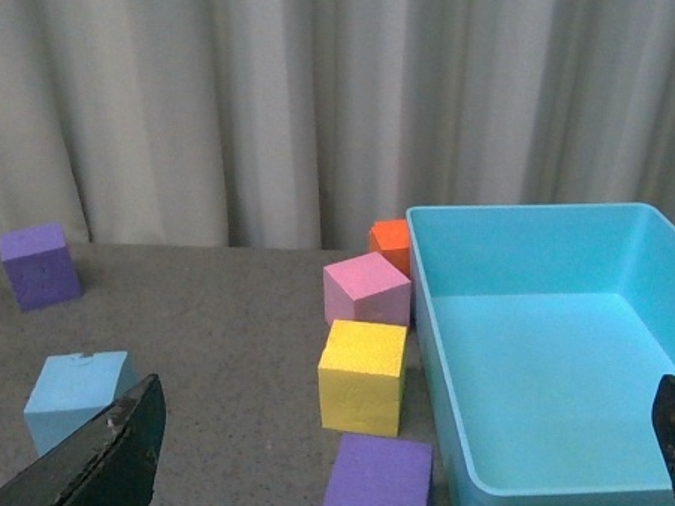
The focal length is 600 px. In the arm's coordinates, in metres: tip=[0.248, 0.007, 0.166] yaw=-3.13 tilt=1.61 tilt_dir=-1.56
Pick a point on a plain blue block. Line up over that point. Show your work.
Plain blue block: pixel (75, 385)
Where the gripper would land: below the image
Offset right in the image ≈ -0.206 m
Offset up in the image ≈ 0.248 m
Image right, in the arm's axes = (cos(yaw), sin(yaw)) = (cos(-3.13), sin(-3.13)) = (-1.000, -0.012)
Image up, in the arm's axes = (-sin(yaw), cos(yaw)) = (0.012, -1.000)
Move = offset right · image right + offset up · image up = -0.206 · (-1.000, -0.012) + 0.248 · (0.012, -1.000) = (0.209, -0.246) m
Target = tip + move = (0.248, 0.007) + (0.209, -0.246) = (0.457, -0.239) m
Distance to move = √(0.209² + (-0.246)²) = 0.323 m
Lined up to begin with (within 0.02 m)? 0.323 ≥ 0.02, so no
